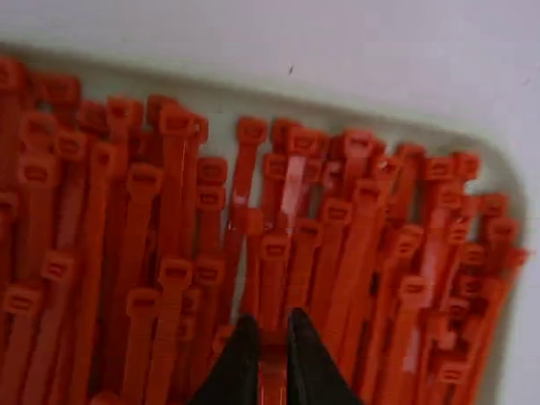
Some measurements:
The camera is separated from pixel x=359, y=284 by 4.6 inches.
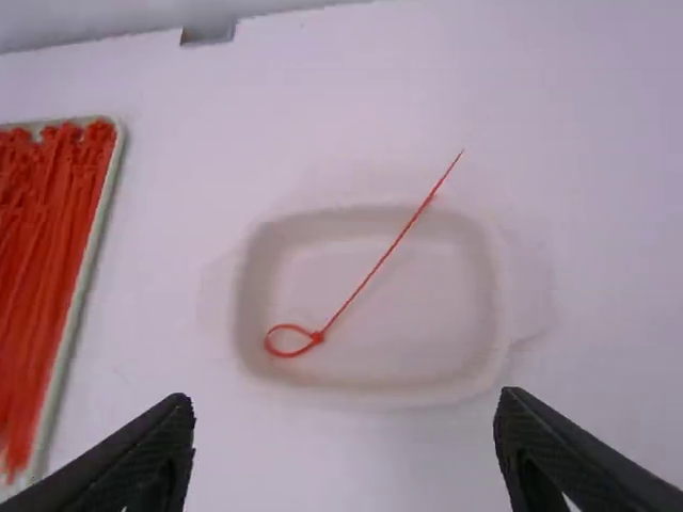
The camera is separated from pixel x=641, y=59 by 13.6 inches.
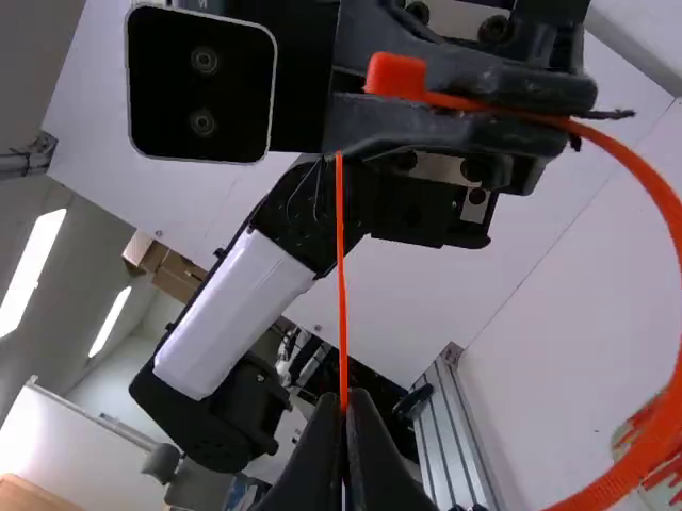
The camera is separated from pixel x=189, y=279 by 110.7 inches.
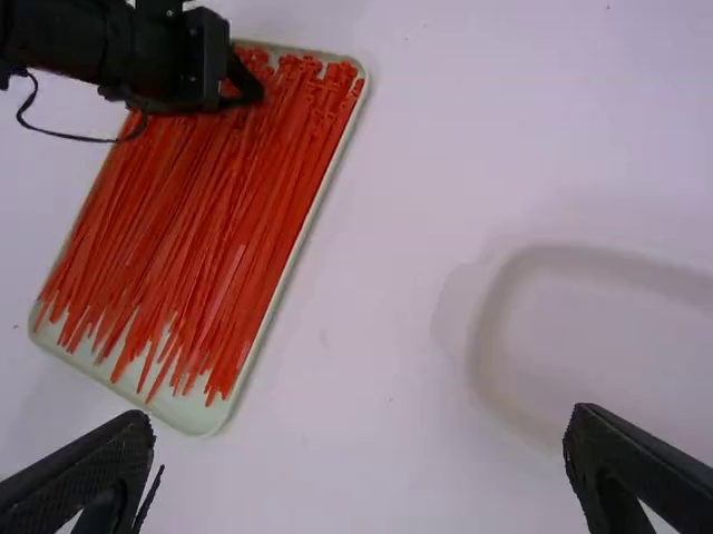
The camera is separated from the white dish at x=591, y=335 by 12.1 inches.
